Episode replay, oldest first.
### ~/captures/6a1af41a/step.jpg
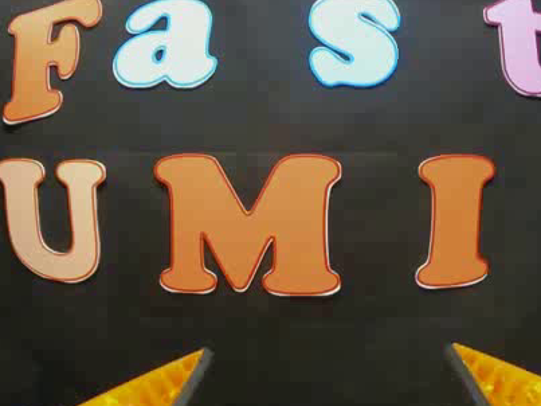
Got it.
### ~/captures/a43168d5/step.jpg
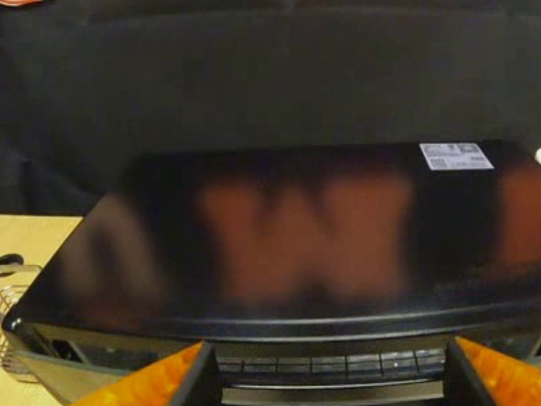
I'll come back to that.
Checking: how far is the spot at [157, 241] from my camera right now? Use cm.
22.9 centimetres

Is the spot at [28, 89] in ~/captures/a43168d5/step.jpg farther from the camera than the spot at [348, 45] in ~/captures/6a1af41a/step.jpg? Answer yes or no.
No

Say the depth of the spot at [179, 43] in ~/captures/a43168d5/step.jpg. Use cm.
58.7 centimetres

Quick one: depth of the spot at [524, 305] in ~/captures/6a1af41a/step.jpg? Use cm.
80.0 centimetres

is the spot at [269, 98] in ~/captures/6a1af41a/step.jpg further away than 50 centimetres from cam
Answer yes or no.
Yes

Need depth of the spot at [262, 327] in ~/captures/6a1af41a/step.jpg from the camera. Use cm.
84.1 centimetres

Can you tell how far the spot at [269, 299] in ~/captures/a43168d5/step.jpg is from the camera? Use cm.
18.4 centimetres

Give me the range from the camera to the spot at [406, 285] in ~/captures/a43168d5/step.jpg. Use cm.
18.1 centimetres

